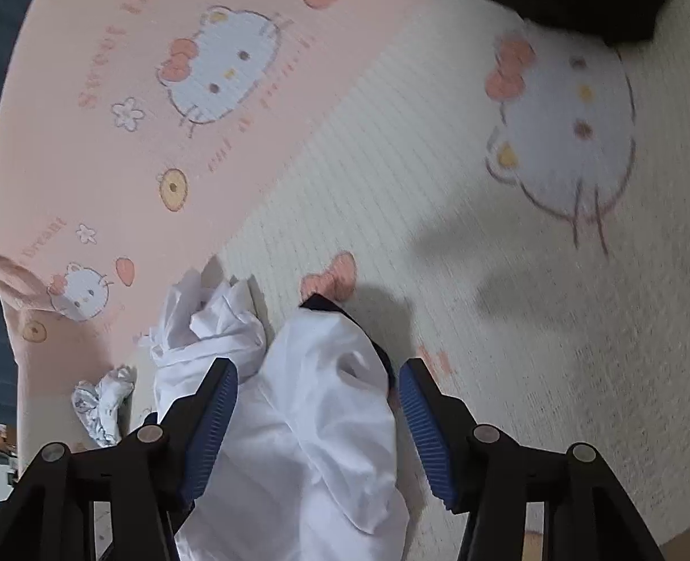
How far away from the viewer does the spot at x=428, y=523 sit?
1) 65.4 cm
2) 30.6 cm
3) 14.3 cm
3)

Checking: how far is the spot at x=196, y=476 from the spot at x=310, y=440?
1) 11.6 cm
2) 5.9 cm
1)

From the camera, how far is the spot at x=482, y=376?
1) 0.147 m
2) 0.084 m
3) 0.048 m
1)

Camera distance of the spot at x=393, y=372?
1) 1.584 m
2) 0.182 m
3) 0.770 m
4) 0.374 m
2)

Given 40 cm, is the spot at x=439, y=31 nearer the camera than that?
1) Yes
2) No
1)

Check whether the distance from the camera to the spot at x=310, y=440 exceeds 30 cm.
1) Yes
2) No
2)

